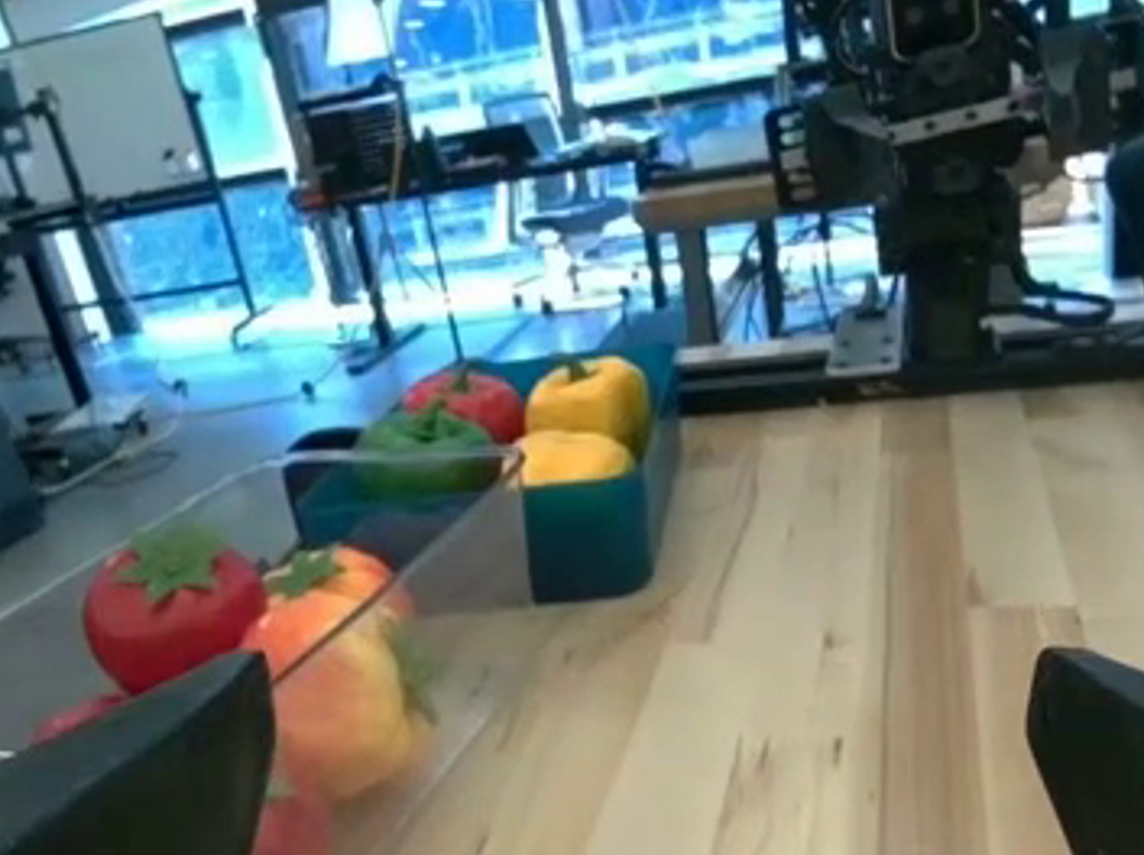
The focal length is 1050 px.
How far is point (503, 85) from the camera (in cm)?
424.8
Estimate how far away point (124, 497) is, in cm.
364.4
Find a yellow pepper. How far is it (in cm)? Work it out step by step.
Pixel: (591, 393)
Edge pixels: (539, 385), (650, 409)
Span in the image = sqrt((650 - 539)**2 + (409 - 385)**2) = 114 px
Physical span ~ 6.8 cm
Depth = focal length * physical span / span in the image = 1050 * 6.8 / 114 = 62.6 cm
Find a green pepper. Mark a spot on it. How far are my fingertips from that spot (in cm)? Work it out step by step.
Where the fingertips would meet: pixel (651, 706), depth ~ 11.0 cm
Green pepper: pixel (419, 432), depth ~ 59.5 cm
Ahead = object depth - fingertip depth = 59.5 - 11.0 = 48.5 cm
Right of the fingertips ~ -8.6 cm
Down from the fingertips ~ -7.0 cm
Straight-line distance = sqrt(ahead**2 + right**2 + down**2) = sqrt(48.5**2 + (-8.6)**2 + (-7.0)**2) = 49.8 cm
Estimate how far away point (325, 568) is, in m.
0.462
